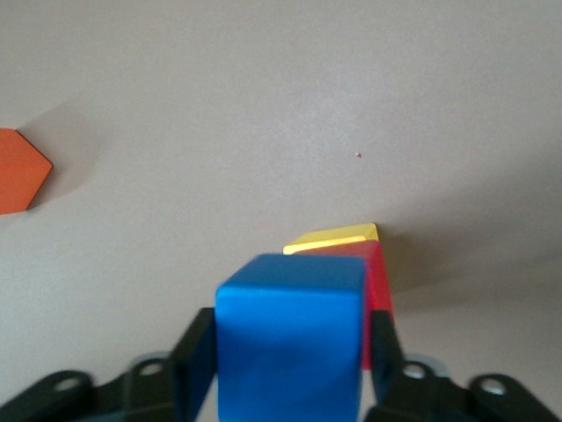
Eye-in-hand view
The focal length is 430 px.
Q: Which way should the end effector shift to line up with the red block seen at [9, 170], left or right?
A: left
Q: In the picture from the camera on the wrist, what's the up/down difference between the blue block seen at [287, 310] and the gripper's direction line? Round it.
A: up: 2 centimeters
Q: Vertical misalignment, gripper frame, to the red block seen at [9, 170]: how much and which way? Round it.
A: up: 5 centimeters
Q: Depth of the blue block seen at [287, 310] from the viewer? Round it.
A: roughly 14 centimeters
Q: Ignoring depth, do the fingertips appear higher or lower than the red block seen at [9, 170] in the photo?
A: lower
